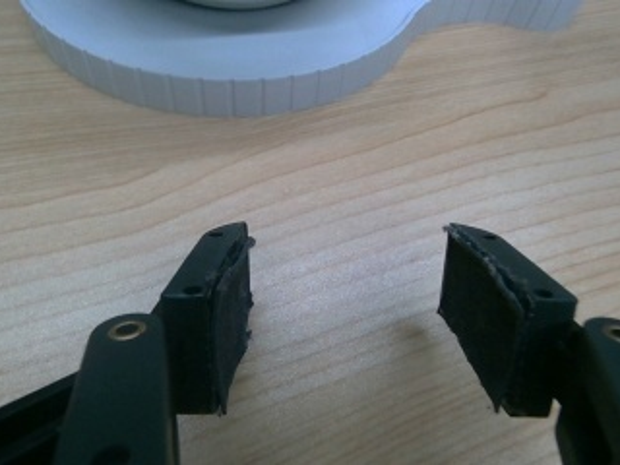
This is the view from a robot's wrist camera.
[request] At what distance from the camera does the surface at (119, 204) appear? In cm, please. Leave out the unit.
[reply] 12.5
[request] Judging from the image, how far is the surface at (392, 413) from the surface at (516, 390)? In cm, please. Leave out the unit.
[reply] 3.6
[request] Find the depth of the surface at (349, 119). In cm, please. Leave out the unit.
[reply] 15.5
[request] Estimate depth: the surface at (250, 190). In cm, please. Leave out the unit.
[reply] 13.3
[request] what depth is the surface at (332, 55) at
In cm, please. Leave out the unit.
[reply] 15.3
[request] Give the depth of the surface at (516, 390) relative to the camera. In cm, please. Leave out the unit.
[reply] 7.3
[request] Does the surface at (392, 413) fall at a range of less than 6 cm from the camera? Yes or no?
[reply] No.
